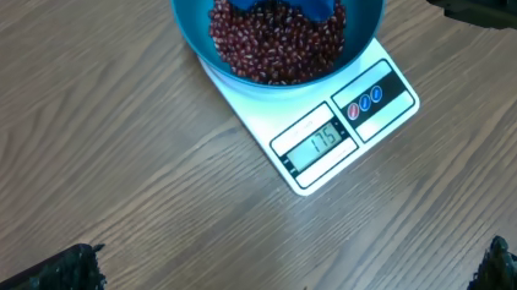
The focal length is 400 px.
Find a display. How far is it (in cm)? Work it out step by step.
Pixel: (322, 140)
Opposite edges: (293, 163), (335, 130)
Apparent size = √((335 − 293)² + (163 − 130)²) = 53 px
Physical size ≈ 5.1 cm
Distance from the camera = focal length × physical size ÷ apparent size = 400 × 5.1 ÷ 53 = 38.5 cm
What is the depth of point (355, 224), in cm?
38.1
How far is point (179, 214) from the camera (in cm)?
37.2
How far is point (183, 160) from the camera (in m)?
0.380
